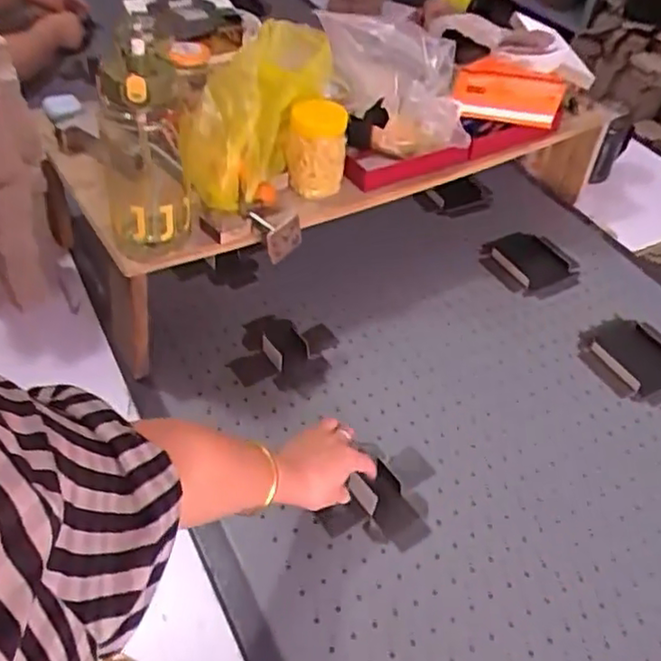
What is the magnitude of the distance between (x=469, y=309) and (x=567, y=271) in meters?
0.210

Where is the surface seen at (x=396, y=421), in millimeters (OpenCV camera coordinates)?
(86, 117, 858)

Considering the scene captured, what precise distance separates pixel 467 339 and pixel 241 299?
1.142 ft

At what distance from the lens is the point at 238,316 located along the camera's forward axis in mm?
997

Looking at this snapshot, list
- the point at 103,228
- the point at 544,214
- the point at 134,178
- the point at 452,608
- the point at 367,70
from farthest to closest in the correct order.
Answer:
the point at 544,214 > the point at 367,70 > the point at 134,178 > the point at 103,228 > the point at 452,608

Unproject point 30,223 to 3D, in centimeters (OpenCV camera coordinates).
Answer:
(-43.4, -15.5, 96.0)

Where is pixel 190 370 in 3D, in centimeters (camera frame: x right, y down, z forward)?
(-19.1, 5.5, 90.4)

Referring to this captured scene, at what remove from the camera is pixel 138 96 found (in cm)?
65.8

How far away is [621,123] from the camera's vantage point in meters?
1.200

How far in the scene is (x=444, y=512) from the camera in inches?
29.95

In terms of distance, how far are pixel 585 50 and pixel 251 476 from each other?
8.451 ft

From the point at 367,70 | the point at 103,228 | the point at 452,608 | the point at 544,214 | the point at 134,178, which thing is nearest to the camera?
the point at 452,608

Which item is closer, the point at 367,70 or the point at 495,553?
the point at 495,553

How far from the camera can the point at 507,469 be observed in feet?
2.639

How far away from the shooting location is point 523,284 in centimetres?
107.3

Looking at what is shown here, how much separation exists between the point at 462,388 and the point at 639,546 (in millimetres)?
280

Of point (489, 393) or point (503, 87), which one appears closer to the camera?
point (489, 393)

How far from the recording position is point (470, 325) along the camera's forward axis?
98.6 cm

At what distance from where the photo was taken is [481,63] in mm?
969

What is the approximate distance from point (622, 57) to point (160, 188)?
2039mm

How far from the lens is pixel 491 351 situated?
3.143 feet

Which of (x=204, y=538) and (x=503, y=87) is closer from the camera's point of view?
(x=204, y=538)

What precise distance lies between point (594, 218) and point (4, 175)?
97.6cm
